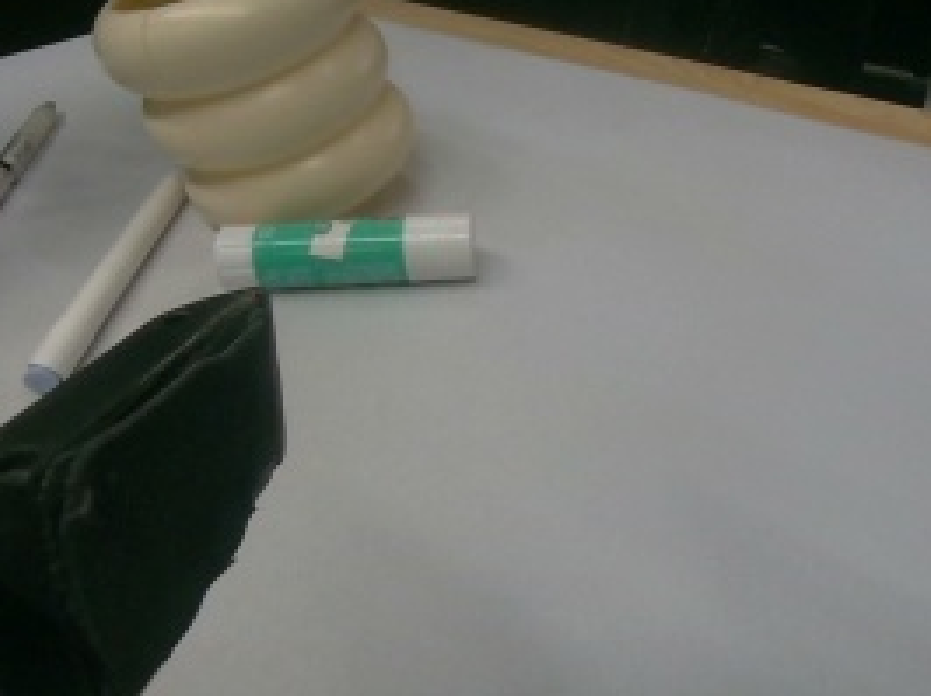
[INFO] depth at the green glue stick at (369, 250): 28 cm
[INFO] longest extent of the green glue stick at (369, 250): 9 cm
